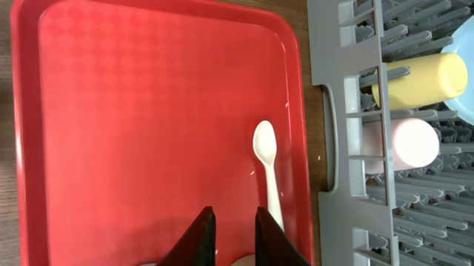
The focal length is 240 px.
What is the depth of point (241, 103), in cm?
29.8
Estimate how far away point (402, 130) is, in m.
0.27
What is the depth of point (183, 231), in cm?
26.2
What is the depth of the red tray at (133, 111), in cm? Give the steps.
True size ≈ 29.9 cm
Edges: (15, 133), (305, 133)
Apparent size = 305 - 15 = 290 px
Depth = focal length · true size / apparent size = 240 · 29.9 / 290 = 24.7 cm
